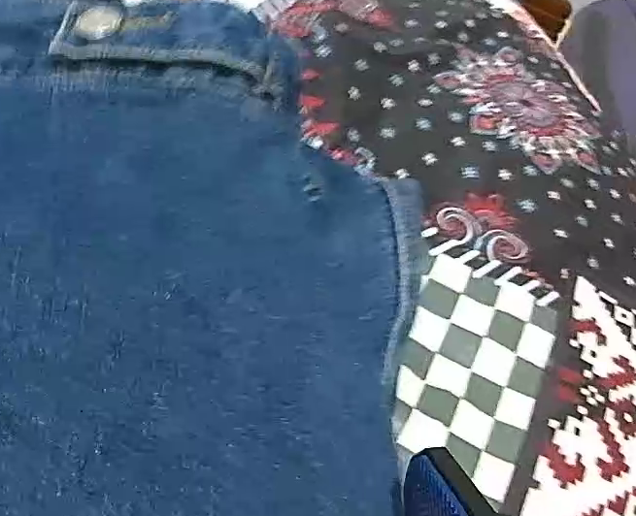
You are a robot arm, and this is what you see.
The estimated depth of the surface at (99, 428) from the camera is 5.1 inches.
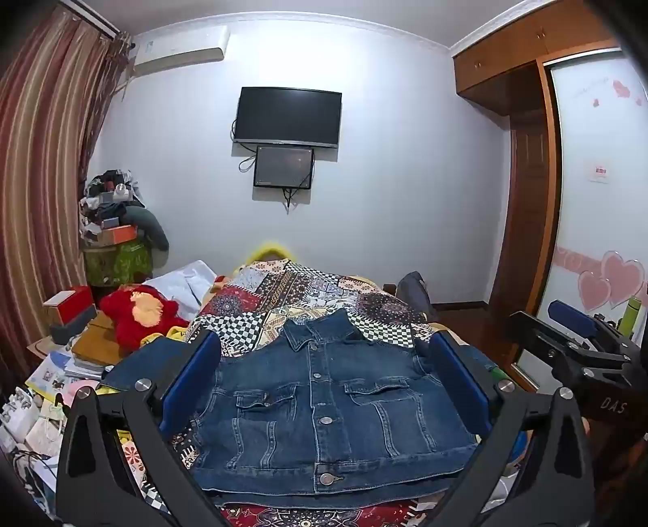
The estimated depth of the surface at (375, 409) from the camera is 12.9 inches.
